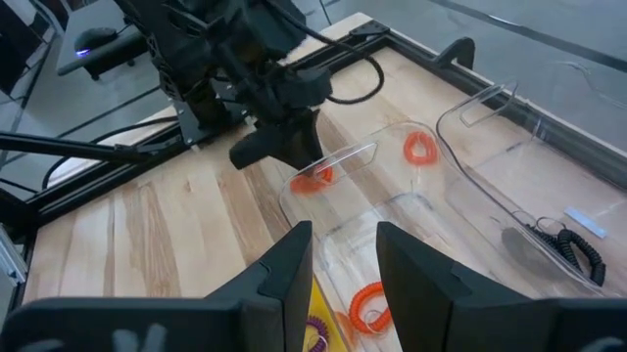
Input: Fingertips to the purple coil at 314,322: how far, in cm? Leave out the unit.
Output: 24.9
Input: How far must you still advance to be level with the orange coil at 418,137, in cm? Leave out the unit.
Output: 34.8
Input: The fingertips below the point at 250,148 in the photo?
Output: yes
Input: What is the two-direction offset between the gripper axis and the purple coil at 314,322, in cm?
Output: 1.1 left and 19.5 down
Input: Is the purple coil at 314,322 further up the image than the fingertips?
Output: no
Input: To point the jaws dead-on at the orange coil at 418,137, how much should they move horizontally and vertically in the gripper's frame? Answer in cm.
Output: 13.6 right and 4.8 down
